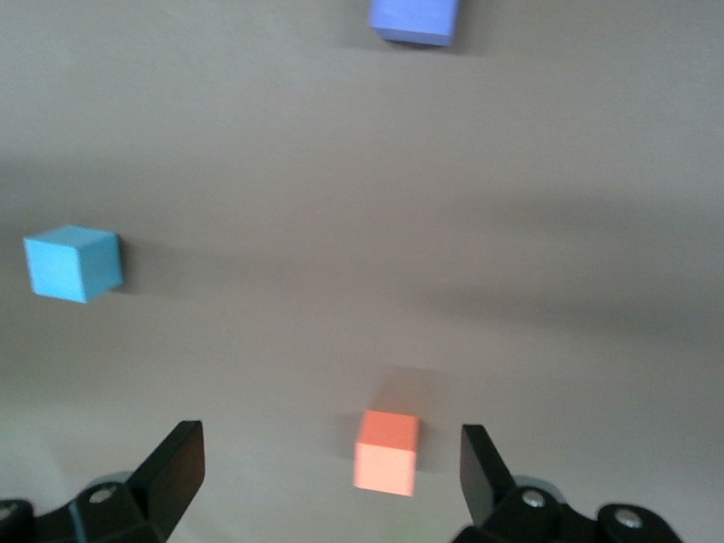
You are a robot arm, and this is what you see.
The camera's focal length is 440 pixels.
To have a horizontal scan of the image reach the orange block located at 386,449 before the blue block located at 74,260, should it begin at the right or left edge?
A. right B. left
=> A.
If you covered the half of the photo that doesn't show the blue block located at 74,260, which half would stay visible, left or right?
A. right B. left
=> B.
